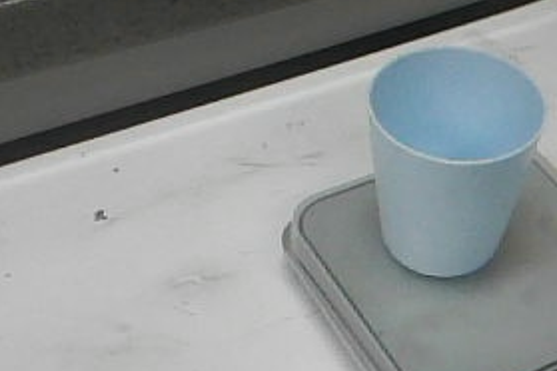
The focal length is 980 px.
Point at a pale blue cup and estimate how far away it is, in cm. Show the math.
Position in the image: (456, 114)
Edges: (457, 48), (457, 274)
Apparent size = 274 − 48 = 226 px
Actual size ≈ 9.9 cm
Depth = focal length × actual size / apparent size = 980 × 9.9 / 226 = 42.9 cm
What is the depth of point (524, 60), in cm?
63.4
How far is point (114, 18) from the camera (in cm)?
50.9
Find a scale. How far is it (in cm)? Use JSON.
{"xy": [536, 370], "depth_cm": 42.8}
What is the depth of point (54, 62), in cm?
51.0
